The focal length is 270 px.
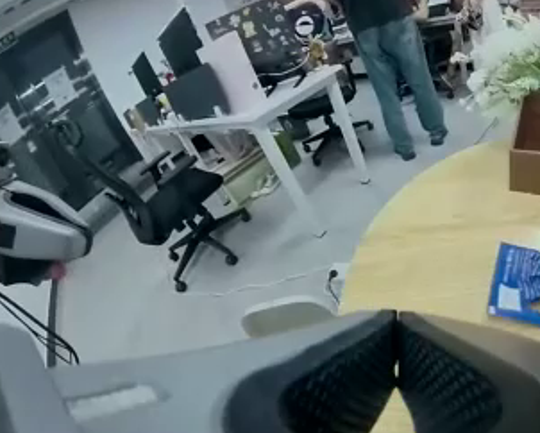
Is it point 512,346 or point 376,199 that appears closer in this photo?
point 512,346

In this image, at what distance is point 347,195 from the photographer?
5.470 feet

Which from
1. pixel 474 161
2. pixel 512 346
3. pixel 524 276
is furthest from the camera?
pixel 474 161

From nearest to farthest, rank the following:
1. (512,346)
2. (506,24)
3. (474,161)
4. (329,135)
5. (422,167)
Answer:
1. (512,346)
2. (506,24)
3. (474,161)
4. (422,167)
5. (329,135)

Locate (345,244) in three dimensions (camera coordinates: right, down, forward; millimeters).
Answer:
(378, 149, 1370)

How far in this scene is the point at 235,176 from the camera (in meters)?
2.183

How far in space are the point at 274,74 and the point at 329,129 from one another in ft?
3.419

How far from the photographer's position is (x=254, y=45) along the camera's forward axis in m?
1.134

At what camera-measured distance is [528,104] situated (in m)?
0.238

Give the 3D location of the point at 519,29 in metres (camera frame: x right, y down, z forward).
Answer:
(0.310, -0.259, 0.202)

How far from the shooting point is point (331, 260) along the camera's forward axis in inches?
53.06

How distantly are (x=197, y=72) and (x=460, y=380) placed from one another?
1410 mm

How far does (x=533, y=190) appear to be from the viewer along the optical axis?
0.781 feet

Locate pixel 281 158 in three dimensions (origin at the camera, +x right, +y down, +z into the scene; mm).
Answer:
(45, -263, 1256)

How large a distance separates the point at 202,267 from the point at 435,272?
1754mm

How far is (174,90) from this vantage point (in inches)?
62.46

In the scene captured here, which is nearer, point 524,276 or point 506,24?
point 524,276

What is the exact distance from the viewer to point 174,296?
1833mm

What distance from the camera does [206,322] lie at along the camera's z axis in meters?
1.508

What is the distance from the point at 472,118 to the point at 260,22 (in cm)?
170.2

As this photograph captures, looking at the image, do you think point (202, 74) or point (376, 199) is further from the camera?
point (376, 199)

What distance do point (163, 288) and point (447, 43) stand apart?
312.2 cm

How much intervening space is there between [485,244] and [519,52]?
27.9cm
